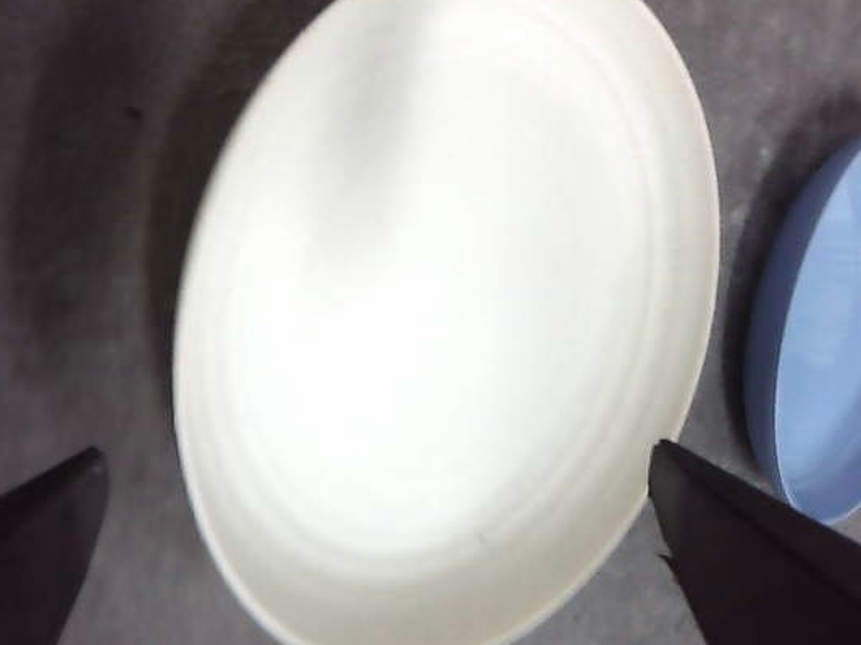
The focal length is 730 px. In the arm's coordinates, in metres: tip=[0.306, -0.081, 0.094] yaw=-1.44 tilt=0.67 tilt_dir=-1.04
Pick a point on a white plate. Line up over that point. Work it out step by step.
White plate: pixel (446, 299)
Where the gripper would land: (230, 390)
Gap right in the image ≈ 0.076 m
Gap up in the image ≈ 0.014 m
Image right, in the arm's axes = (cos(yaw), sin(yaw)) = (cos(-1.44), sin(-1.44)) = (0.130, -0.991)
Image up, in the arm's axes = (-sin(yaw), cos(yaw)) = (0.991, 0.130)
Move = gap right × image right + gap up × image up = 0.076 × (0.130, -0.991) + 0.014 × (0.991, 0.130) = (0.024, -0.073) m
Target = tip + move = (0.306, -0.081) + (0.024, -0.073) = (0.330, -0.154) m
Length of the move = √(0.024² + (-0.073)²) = 0.077 m
Lined up to begin with (within 0.02 m)? 0.077 ≥ 0.02, so no
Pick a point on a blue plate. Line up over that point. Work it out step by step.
Blue plate: pixel (816, 345)
Where the gripper would land: (230, 390)
Gap right in the image ≈ 0.321 m
Gap up in the image ≈ -0.029 m (measured in the arm's xy plane; from this camera angle, the point appears above the landing spot)
Image right, in the arm's axes = (cos(yaw), sin(yaw)) = (cos(-1.44), sin(-1.44)) = (0.130, -0.991)
Image up, in the arm's axes = (-sin(yaw), cos(yaw)) = (0.991, 0.130)
Move = gap right × image right + gap up × image up = 0.321 × (0.130, -0.991) + (-0.029) × (0.991, 0.130) = (0.013, -0.322) m
Target = tip + move = (0.306, -0.081) + (0.013, -0.322) = (0.319, -0.403) m
Length of the move = √(0.013² + (-0.322)²) = 0.322 m
Lined up to begin with (within 0.02 m)? 0.322 ≥ 0.02, so no
